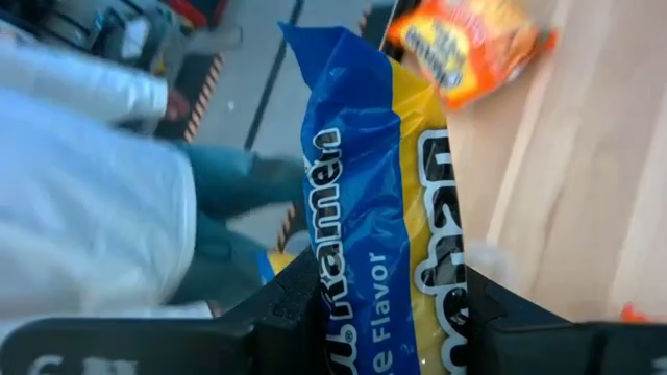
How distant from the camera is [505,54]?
310 millimetres

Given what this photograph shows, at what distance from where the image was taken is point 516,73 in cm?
31.4

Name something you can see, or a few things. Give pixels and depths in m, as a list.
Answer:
- blue-and-yellow plastic ramen packet (376, 208): 0.070 m

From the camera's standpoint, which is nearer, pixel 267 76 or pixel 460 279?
pixel 460 279

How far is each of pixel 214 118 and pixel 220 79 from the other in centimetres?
28.2

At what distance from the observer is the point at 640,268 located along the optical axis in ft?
0.799

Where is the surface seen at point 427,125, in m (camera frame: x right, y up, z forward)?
(0.020, 0.015, 0.075)

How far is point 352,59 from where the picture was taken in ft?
0.247

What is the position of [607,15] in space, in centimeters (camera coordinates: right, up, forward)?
(24.4, 15.9, 30.1)

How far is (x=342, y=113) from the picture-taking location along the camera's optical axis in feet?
0.241

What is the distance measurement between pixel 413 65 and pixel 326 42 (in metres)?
0.341

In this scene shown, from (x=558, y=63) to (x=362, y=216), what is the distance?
1.115ft

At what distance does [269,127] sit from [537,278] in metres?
1.667

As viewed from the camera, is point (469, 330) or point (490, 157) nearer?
point (469, 330)

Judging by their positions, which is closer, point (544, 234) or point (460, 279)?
point (460, 279)

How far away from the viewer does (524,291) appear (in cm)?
27.8

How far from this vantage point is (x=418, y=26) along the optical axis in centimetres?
37.1

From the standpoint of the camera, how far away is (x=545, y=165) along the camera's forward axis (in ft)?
0.969
